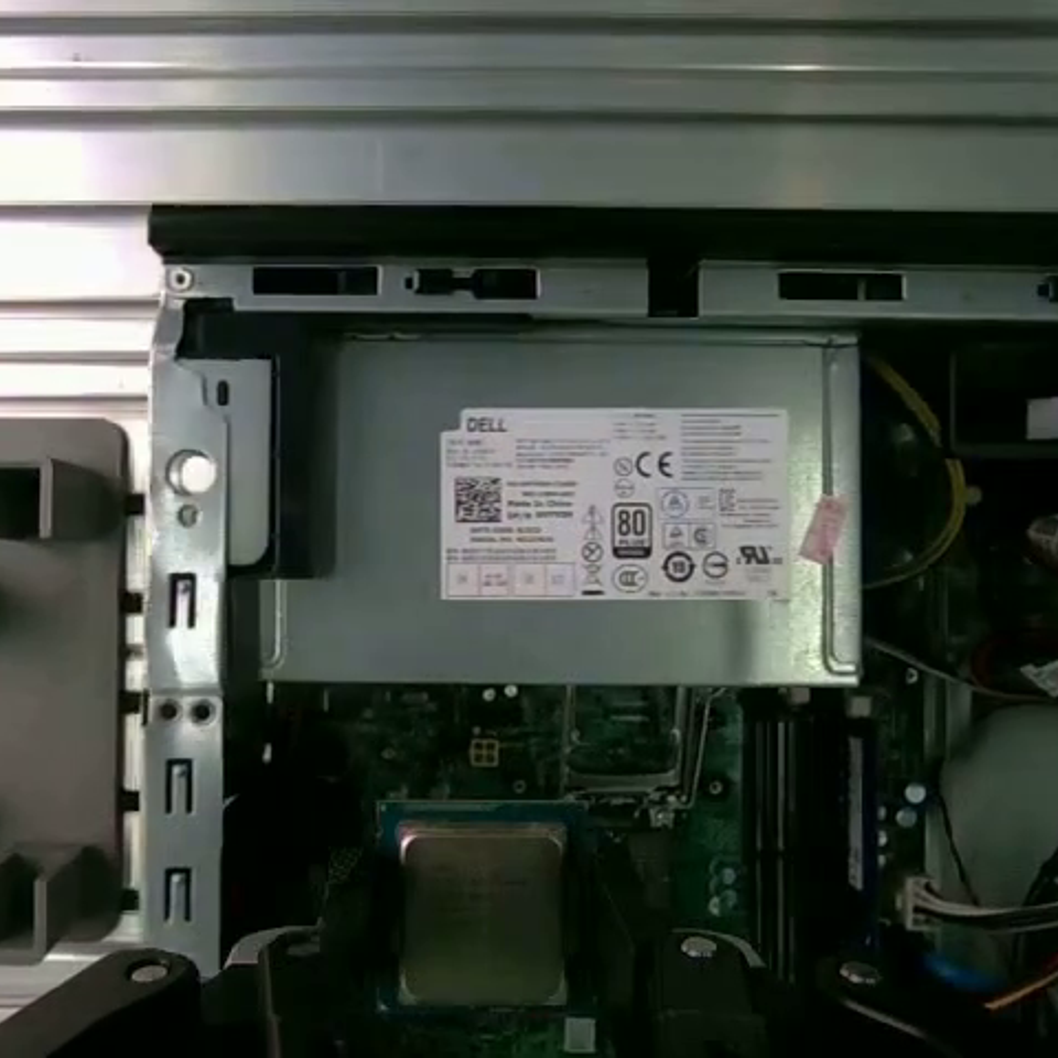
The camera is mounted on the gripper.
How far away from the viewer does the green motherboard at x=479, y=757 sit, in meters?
0.325 m

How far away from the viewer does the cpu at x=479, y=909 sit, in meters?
0.149 m

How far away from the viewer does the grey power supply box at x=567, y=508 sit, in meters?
0.193 m

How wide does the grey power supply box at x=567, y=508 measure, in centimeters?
7.8 cm

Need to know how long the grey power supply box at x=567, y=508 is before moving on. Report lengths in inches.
4.6 in

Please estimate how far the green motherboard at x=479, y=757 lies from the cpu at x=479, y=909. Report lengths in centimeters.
17.7 cm

